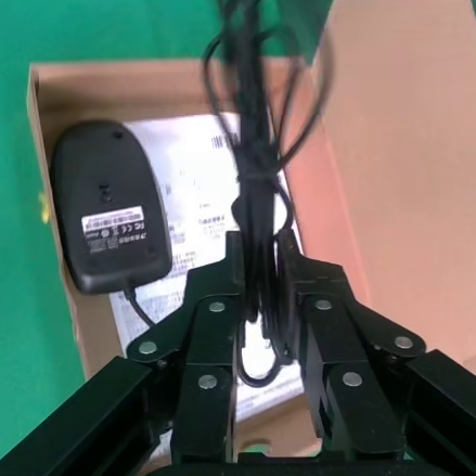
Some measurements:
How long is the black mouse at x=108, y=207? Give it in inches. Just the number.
3.9
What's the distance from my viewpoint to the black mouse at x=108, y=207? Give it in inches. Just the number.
10.4
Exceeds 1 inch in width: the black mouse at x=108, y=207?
yes
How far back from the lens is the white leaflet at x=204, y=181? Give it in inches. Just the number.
13.1
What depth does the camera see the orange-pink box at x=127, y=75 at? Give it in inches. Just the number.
10.9
